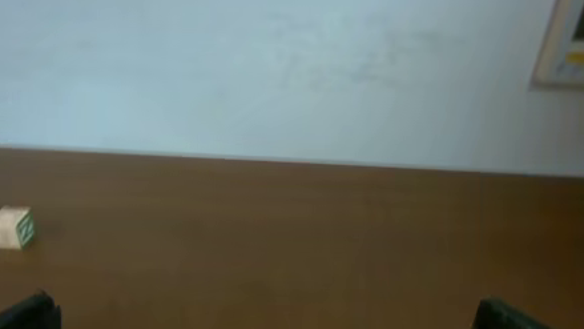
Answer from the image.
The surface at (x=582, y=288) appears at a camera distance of 0.442 m.
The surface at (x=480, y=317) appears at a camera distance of 0.096 m.
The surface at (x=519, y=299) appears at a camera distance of 0.424 m.
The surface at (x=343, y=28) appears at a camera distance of 0.555 m.
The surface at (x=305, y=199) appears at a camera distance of 0.558 m.
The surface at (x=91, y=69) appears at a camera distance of 0.577 m.
